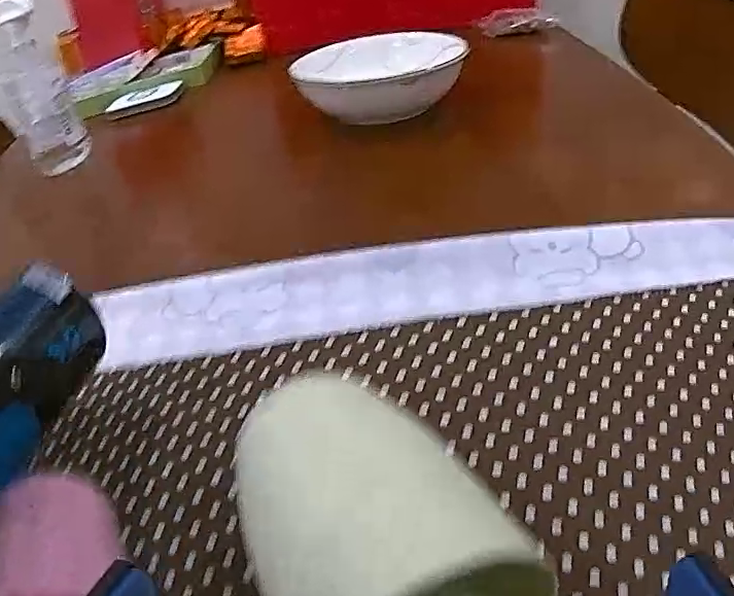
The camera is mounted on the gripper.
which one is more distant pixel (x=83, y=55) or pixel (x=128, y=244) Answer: pixel (x=83, y=55)
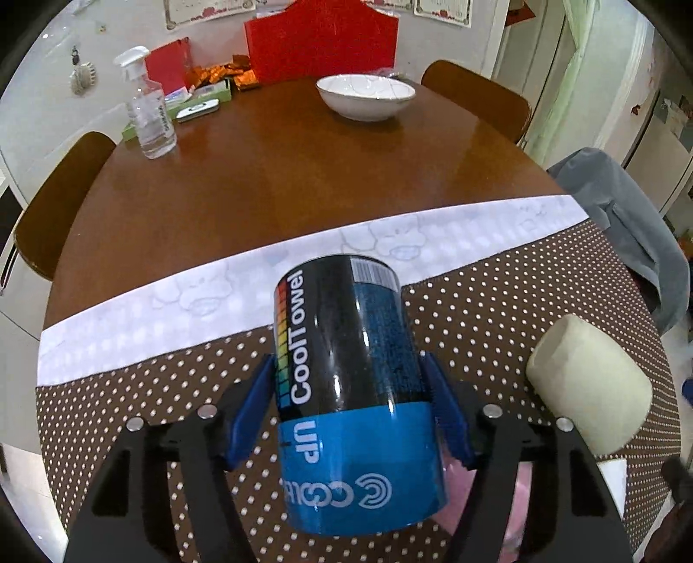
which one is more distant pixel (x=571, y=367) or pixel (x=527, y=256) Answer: pixel (x=527, y=256)
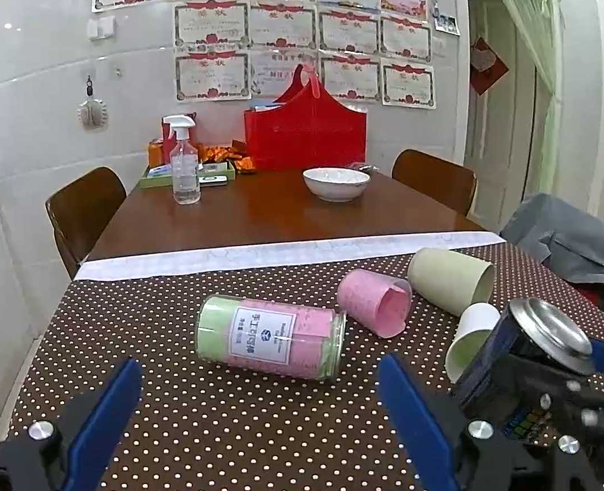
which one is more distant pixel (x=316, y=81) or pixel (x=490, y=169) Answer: pixel (x=490, y=169)
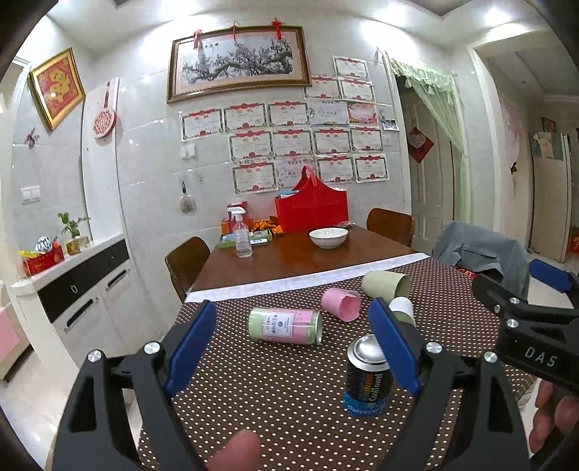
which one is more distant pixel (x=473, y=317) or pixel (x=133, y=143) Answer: pixel (x=133, y=143)
